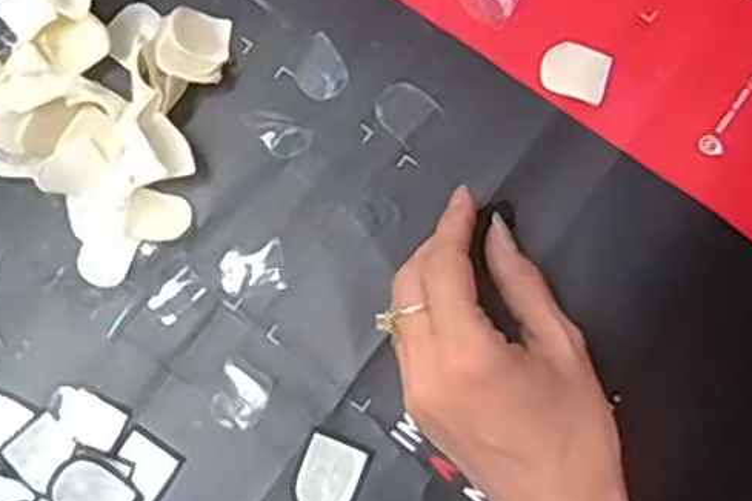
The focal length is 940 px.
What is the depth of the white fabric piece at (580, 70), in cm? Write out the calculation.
Endpoints: (541, 60), (608, 82)
Actual size ≈ 3.2 cm
Apparent size = √((608 - 541)² + (82 - 60)²) = 71 px
Depth = focal length × actual size / apparent size = 940 × 3.2 / 71 = 42.4 cm
